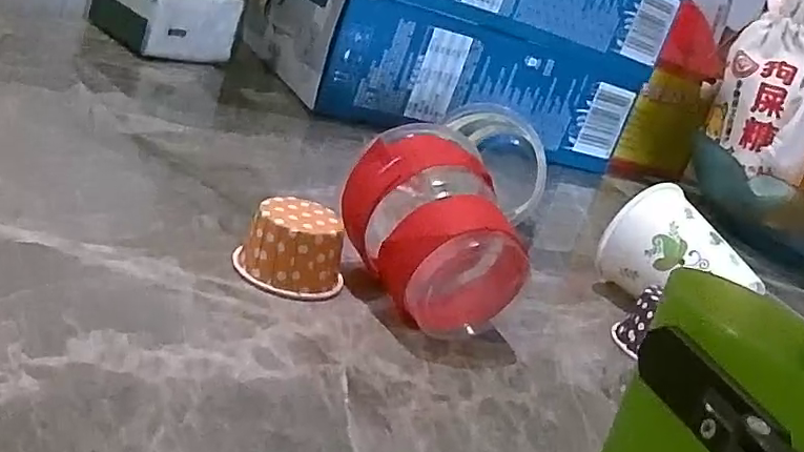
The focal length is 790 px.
A puck slides from the white paper cup near (x=659, y=232) horizontally toward the right border of the image. Will it go over the image's central vertical line? -> no
After rotating the photo 90 degrees counterclockwise, is the orange dotted cup near (x=291, y=251) higher or lower than the white paper cup near (x=659, y=232)? -> lower
